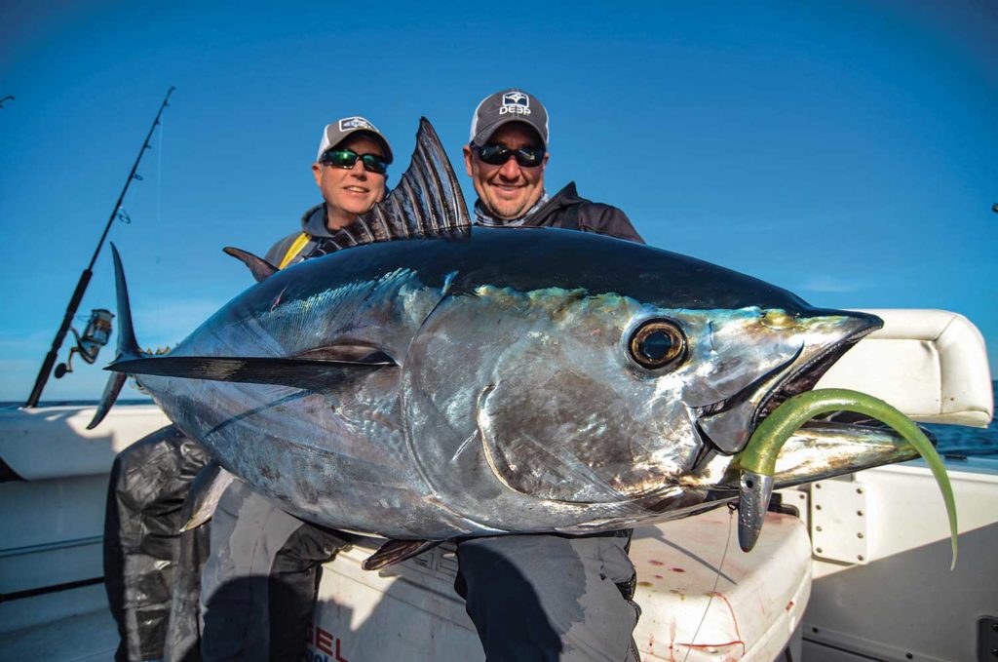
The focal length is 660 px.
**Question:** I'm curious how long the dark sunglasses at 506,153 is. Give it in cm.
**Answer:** Around 14.5 centimetres long.

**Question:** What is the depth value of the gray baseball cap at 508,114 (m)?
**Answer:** I'd estimate 1.476 metres.

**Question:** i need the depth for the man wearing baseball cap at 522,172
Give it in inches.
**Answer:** 58.9 inches.

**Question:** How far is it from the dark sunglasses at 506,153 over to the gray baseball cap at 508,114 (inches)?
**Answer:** 3.4 inches

